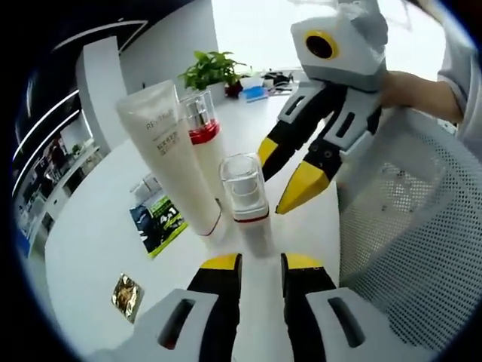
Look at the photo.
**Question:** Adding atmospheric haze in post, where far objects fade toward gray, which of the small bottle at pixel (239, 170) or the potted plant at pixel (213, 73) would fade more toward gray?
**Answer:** The potted plant

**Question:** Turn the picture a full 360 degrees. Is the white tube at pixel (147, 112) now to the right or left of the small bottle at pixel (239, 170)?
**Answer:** Left

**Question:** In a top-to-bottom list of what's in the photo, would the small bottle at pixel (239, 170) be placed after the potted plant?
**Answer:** Yes

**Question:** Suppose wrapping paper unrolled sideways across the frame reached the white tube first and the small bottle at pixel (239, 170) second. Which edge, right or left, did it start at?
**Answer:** Left

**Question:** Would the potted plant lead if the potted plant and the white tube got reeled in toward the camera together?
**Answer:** No

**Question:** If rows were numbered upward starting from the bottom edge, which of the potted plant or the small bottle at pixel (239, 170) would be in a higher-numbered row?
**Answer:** The potted plant

